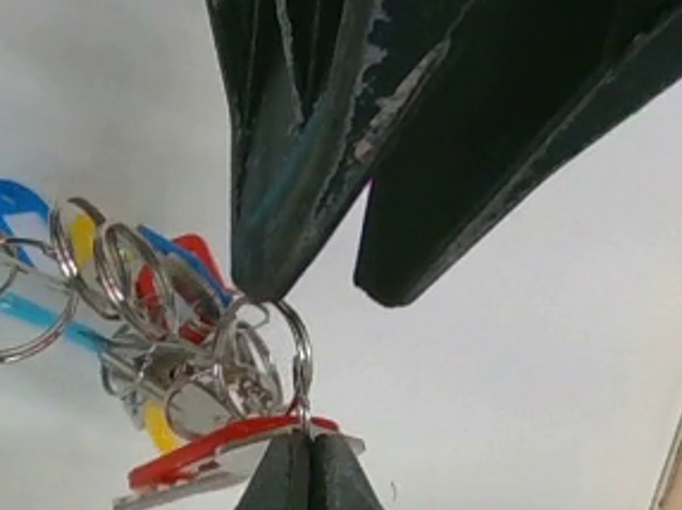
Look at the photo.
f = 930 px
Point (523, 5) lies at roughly 12 cm from the camera.
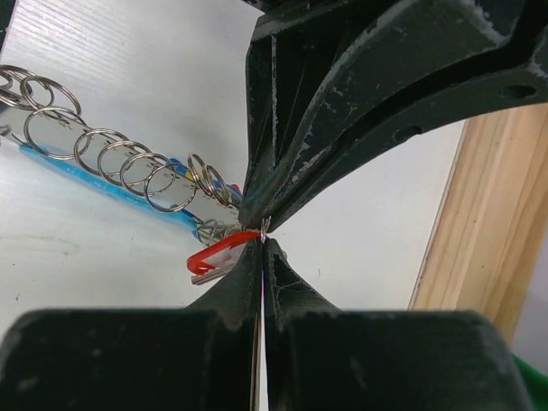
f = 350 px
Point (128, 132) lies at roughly 25 cm from the camera.
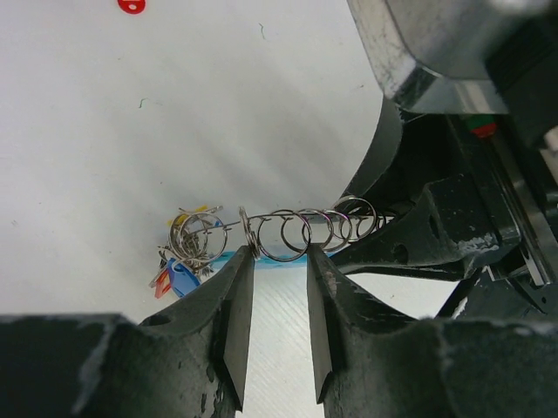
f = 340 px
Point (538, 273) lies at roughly 9 cm from the camera.
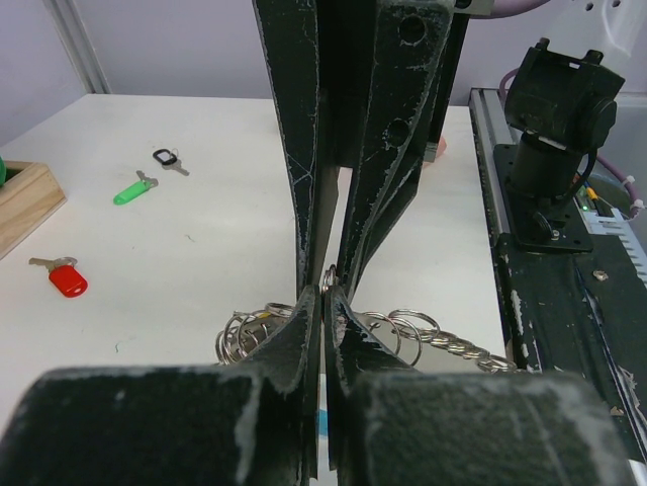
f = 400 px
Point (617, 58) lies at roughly 32 cm from the camera.
